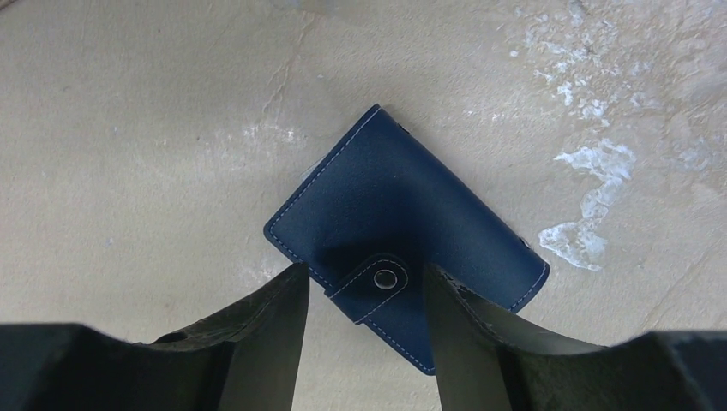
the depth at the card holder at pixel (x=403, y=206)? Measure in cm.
It's about 15.3 centimeters away.
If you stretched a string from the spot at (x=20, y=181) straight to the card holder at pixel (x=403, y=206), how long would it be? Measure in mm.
They're about 196 millimeters apart.
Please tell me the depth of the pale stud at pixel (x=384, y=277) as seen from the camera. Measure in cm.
Somewhere near 15.7 centimeters.
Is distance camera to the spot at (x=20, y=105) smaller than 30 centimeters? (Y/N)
Y
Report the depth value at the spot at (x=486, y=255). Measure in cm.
It's about 15.4 centimeters away.
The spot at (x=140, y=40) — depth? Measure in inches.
Around 6.6 inches.
